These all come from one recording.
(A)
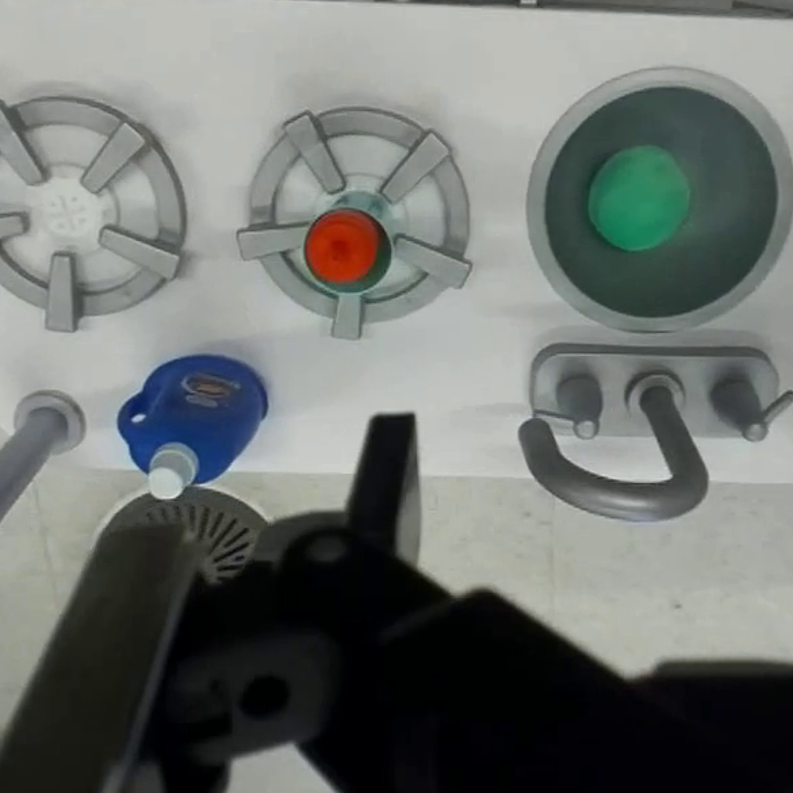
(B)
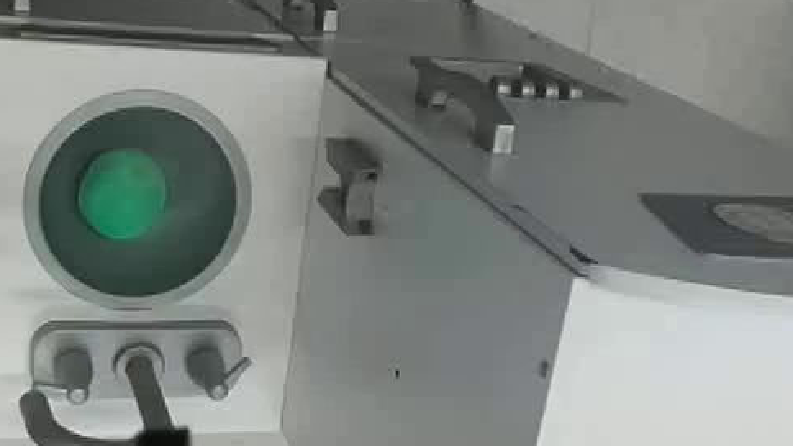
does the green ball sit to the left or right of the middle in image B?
Left
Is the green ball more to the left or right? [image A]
Right
